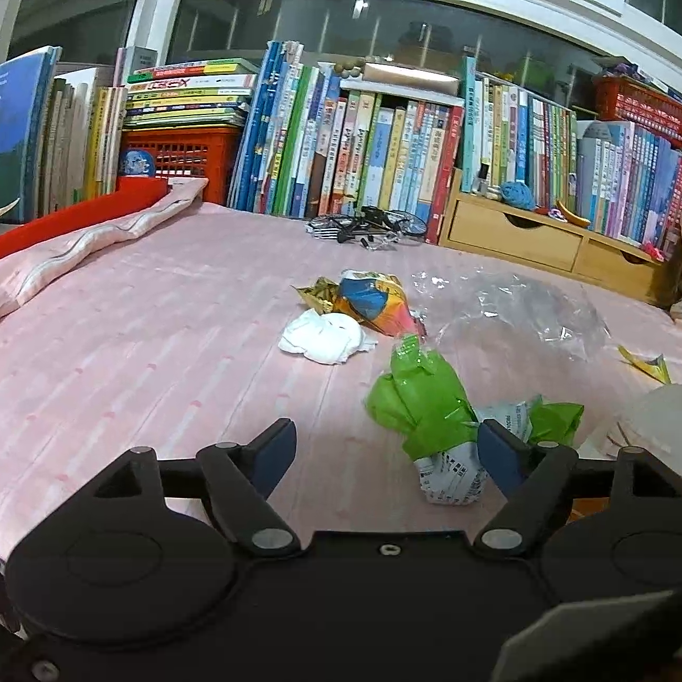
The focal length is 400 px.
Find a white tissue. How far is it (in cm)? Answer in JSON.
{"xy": [326, 339], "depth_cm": 24.6}
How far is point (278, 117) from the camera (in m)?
0.539
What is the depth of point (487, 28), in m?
0.665
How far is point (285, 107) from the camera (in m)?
0.532
